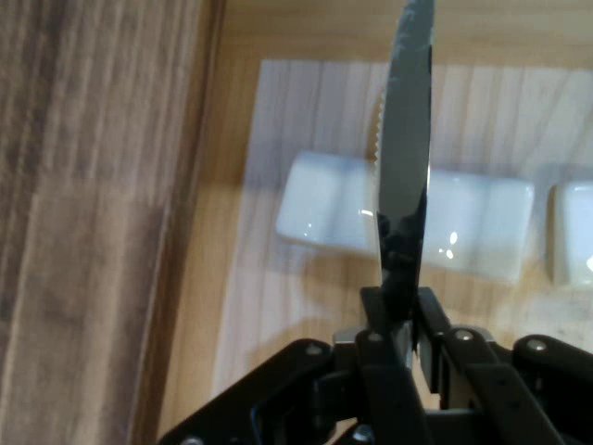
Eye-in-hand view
depth reading for the serrated knife at pixel <404, 176> = 14.5 centimeters
the surface at <134, 270> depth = 18.0 centimeters
nearer to lens (the surface at <292, 26> / the surface at <455, 349>) = the surface at <455, 349>
